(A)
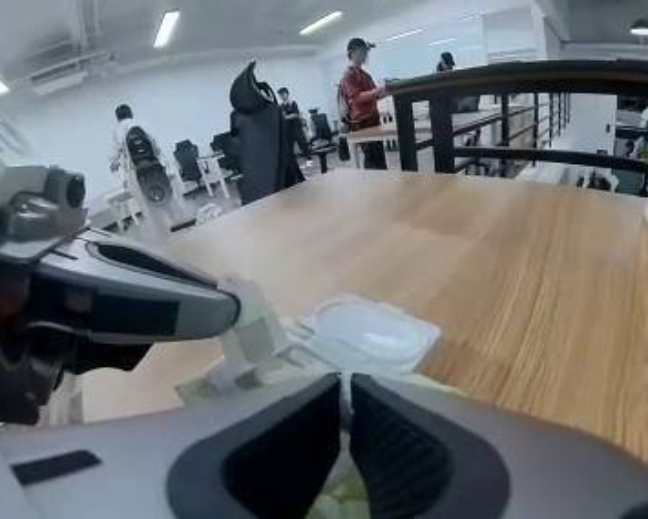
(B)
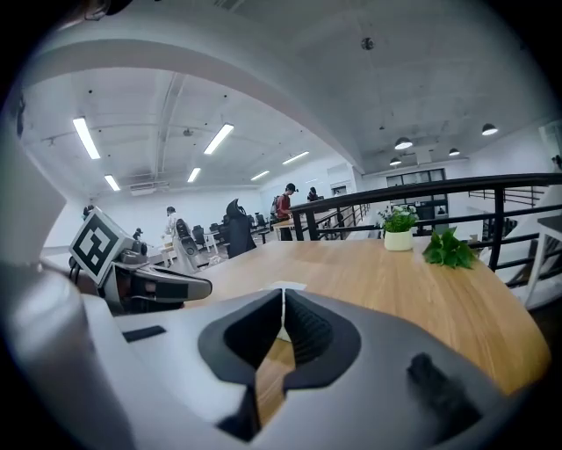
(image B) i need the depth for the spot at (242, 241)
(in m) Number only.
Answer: 1.12
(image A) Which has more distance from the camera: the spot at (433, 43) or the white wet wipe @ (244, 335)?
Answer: spot at (433, 43)
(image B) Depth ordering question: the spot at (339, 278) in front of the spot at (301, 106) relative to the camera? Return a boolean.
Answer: true
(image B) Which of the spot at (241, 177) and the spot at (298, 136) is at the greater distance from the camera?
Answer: spot at (241, 177)
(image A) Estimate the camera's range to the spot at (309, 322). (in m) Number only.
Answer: 0.20
